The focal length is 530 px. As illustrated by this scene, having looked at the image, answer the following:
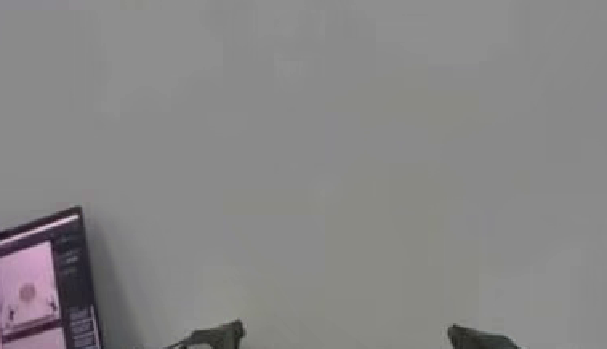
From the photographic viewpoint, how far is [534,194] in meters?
0.652

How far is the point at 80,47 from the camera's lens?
2.605 feet

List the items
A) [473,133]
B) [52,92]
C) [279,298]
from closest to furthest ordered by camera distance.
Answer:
[473,133] → [279,298] → [52,92]

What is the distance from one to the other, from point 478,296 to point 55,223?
61.3cm

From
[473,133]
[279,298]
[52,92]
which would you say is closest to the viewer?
[473,133]

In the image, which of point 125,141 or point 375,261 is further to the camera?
point 125,141

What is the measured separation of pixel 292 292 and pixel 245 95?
0.280 meters

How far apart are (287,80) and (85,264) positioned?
1.282 ft

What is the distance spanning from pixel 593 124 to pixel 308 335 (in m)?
0.462

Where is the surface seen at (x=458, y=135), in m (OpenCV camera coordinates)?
(0.200, -0.050, 0.671)

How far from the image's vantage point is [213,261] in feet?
2.483

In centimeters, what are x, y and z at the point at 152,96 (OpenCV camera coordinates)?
(-21.4, -11.0, 77.0)

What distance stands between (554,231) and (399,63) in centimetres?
29.1

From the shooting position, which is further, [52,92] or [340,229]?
[52,92]

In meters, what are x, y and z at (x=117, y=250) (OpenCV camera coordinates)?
(-0.276, 0.114, 0.792)

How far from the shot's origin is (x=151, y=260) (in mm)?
780

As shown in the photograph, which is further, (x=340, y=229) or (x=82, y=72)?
(x=82, y=72)

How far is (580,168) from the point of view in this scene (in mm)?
637

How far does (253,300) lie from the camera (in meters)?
0.744

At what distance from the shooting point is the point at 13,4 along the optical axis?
2.683 ft

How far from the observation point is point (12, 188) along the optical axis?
0.832 metres

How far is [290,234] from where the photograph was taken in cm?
72.9

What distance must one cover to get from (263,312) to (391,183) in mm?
258
